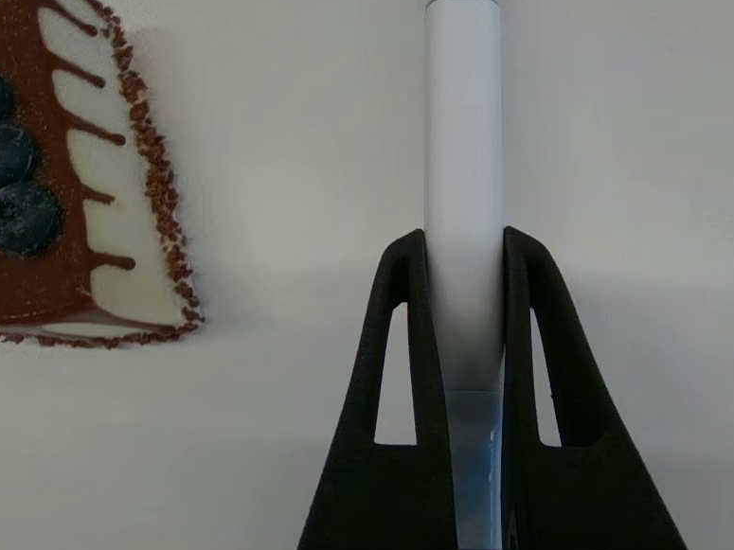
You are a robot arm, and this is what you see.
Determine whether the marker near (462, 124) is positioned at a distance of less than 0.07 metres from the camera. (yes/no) no
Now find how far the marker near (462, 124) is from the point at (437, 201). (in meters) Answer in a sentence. Taking depth into account, the point at (437, 201) and the marker near (462, 124) are 0.019 metres apart.
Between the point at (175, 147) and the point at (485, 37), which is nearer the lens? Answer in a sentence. Of the point at (485, 37) and the point at (175, 147), the lower depth value goes to the point at (485, 37).
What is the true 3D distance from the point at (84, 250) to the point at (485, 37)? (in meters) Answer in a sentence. The distance from the point at (84, 250) to the point at (485, 37) is 0.107 metres.
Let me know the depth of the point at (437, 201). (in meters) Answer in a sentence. Relative to the camera, the point at (437, 201) sits at a depth of 0.137 metres.
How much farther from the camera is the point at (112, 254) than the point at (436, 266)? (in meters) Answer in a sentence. In this image, the point at (112, 254) is behind the point at (436, 266) by roughly 0.023 metres.
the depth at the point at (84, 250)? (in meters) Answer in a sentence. The point at (84, 250) has a depth from the camera of 0.149 metres.
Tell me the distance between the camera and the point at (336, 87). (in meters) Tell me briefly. The depth of the point at (336, 87) is 0.192 metres.
